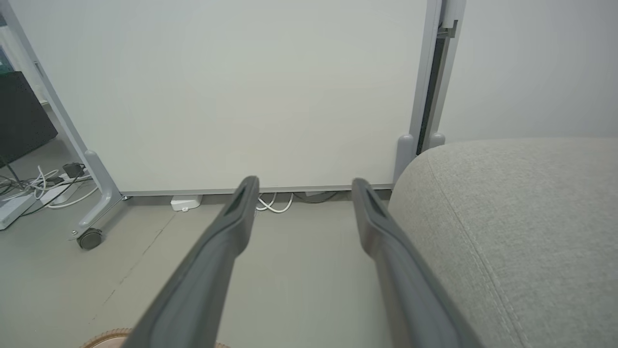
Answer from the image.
checking depth order, pixel (447,180) or the castor near (91,239) nearer the camera?
pixel (447,180)
Estimate the camera's range to pixel (257,144). Answer in cm. Leave out the unit.
67.4
Straight-line distance, pixel (242,320) to the castor near (91,239) in cm? Leave out the unit.
56.3
Pixel (499,156) or the white panel near (241,87), farther from camera?
white panel near (241,87)
What's the 3D distance pixel (484,65) to the white panel near (241,87) in cm? Leave out the unit.
57.6
